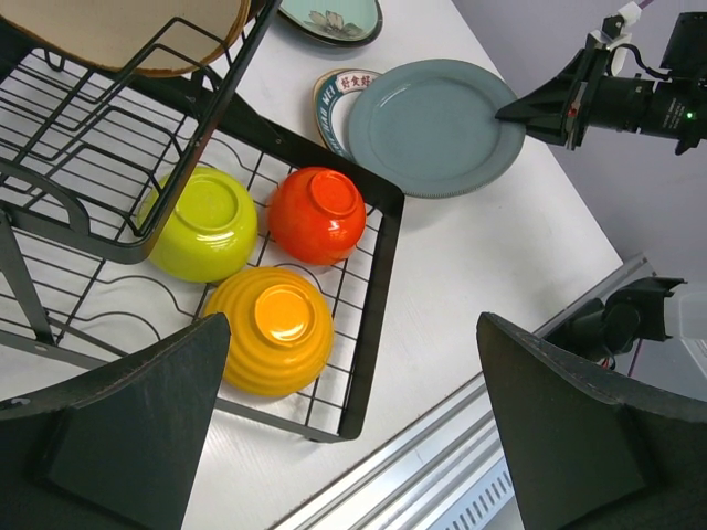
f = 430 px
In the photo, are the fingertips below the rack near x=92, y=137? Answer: Yep.
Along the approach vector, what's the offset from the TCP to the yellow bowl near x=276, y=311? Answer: 12.9cm.
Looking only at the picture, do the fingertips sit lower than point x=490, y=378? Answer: Nope.
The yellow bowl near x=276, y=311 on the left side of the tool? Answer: Yep.
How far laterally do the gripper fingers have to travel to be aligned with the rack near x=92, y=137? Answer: Left: 25.6cm.
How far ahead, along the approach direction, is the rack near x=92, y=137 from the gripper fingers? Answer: 28.4cm.
